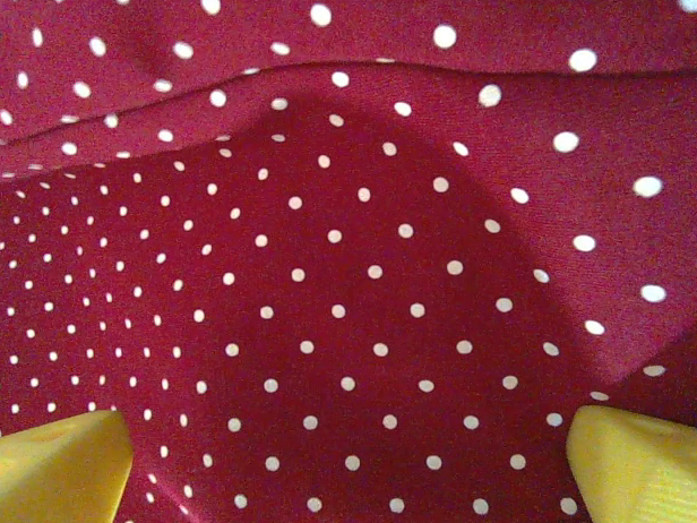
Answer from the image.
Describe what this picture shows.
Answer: A dark red cloth with white polka dots fills the view, with folds across it and yellow gripper fingertips at the lower corners.
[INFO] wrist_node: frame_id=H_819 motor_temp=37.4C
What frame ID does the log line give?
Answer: H_819
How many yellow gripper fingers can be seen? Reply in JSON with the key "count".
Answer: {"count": 2}
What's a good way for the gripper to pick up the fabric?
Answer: Pinch a raised fold gently
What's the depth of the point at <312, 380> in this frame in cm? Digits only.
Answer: 11
